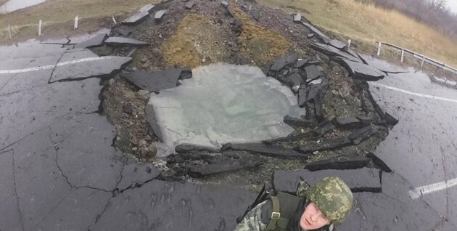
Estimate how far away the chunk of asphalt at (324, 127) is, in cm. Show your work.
Opposite edges: (314, 133), (333, 123)
Real size: about 34.7 cm
Size in the image = sqrt((333 - 314)^2 + (133 - 123)^2) = 21 px
Focal length: about 340 px
Distance from the camera = focal length * real size / size in the image = 340 * 34.7 / 21 = 561.8 cm
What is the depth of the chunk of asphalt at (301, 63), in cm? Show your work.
Opposite edges: (293, 67), (306, 58)
Real size: about 30.5 cm
Size in the image = sqrt((306 - 293)^2 + (67 - 58)^2) = 16 px
Distance from the camera = focal length * real size / size in the image = 340 * 30.5 / 16 = 648.1 cm
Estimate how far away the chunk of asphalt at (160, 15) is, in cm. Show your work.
Opposite edges: (155, 19), (165, 9)
Real size: about 32.7 cm
Size in the image = sqrt((165 - 155)^2 + (19 - 9)^2) = 14 px
Distance from the camera = focal length * real size / size in the image = 340 * 32.7 / 14 = 794.1 cm
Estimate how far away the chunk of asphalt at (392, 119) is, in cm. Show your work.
Opposite edges: (384, 113), (398, 122)
Real size: about 27.8 cm
Size in the image = sqrt((398 - 384)^2 + (122 - 113)^2) = 17 px
Distance from the camera = focal length * real size / size in the image = 340 * 27.8 / 17 = 556.0 cm
